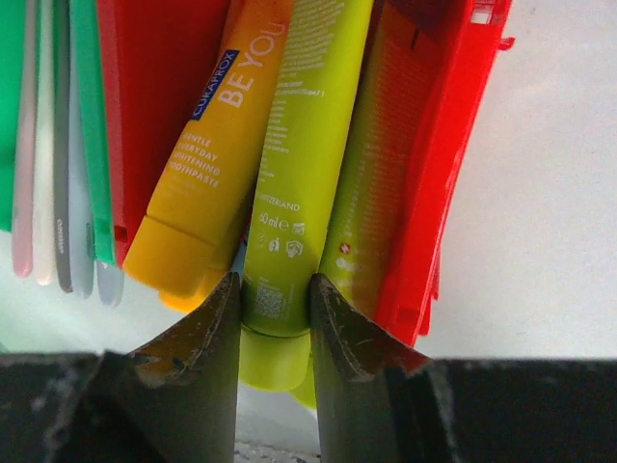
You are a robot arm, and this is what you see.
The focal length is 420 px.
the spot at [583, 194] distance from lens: 6.9 in
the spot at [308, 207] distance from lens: 5.0 in
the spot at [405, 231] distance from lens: 5.3 in
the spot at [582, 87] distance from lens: 6.4 in
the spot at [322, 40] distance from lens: 5.0 in
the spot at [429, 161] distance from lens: 4.8 in
